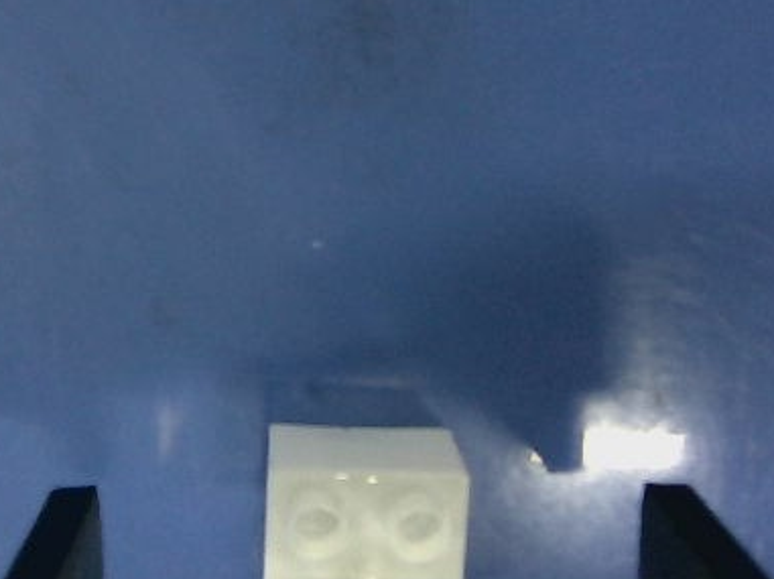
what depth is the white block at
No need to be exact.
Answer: 7 inches
